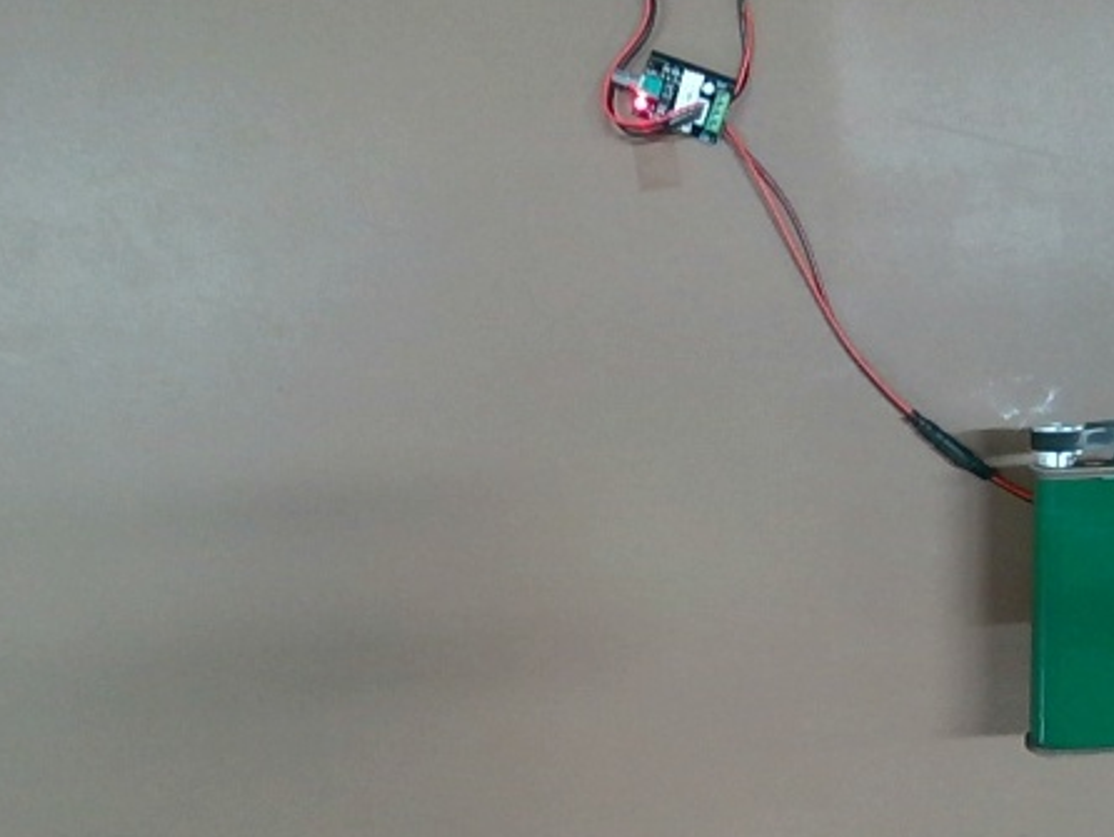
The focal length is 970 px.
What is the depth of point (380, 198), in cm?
54.1
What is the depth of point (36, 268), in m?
0.552
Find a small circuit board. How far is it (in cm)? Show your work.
Position in the image: (673, 86)
Edge pixels: (639, 82), (726, 113)
Size in the image = sqrt((726 - 639)**2 + (113 - 82)**2) = 92 px
Physical size ~ 4.9 cm
Distance = focal length * physical size / size in the image = 970 * 4.9 / 92 = 51.7 cm
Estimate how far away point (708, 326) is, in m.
0.551
